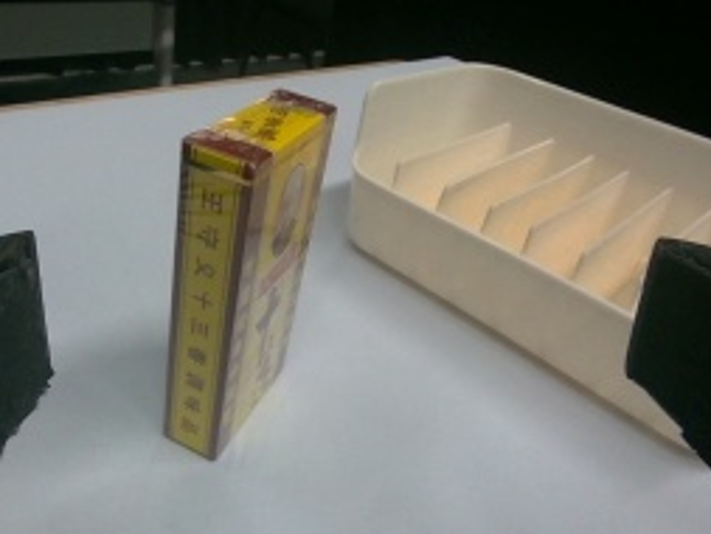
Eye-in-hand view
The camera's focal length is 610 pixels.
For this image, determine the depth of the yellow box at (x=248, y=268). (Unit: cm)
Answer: 18.3 cm
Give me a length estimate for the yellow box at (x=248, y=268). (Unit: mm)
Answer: 127 mm
